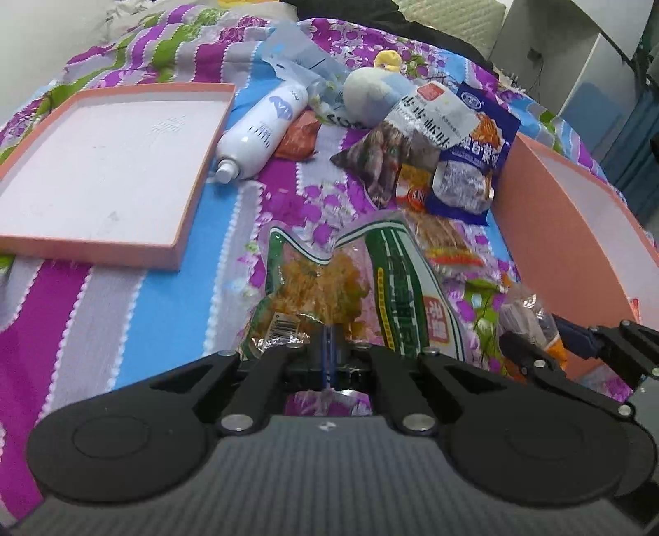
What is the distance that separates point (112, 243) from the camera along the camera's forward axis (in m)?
0.199

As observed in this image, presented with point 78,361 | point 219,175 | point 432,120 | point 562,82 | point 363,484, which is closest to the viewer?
point 363,484

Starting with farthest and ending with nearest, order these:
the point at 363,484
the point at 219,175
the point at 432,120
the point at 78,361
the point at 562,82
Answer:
1. the point at 562,82
2. the point at 432,120
3. the point at 219,175
4. the point at 78,361
5. the point at 363,484

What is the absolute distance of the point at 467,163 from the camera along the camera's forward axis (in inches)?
13.91

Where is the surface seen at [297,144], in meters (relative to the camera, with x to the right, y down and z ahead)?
(-0.039, -0.144, 0.368)

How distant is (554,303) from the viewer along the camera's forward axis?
0.868 ft

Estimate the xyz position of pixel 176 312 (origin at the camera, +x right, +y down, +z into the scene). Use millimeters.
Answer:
(-114, 41, 209)

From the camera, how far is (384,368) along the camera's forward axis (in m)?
0.084

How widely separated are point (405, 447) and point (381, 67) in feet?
1.574

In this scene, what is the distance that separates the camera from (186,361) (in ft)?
0.612

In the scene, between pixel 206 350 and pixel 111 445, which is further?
pixel 206 350

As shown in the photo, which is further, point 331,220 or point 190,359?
point 331,220

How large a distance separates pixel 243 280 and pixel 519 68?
2363mm

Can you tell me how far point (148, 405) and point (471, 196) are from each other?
0.411 metres

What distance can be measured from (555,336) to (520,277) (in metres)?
0.215

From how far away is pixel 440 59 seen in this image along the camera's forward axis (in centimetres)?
59.6

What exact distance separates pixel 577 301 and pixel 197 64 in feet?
2.340

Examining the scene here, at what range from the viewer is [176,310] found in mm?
210

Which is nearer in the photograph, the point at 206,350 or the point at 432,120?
the point at 206,350

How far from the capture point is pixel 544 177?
11.86 inches

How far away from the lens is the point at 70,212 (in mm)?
240

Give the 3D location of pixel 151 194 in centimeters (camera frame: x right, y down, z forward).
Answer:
(-18.5, -6.6, 27.9)

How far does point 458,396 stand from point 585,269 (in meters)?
0.277
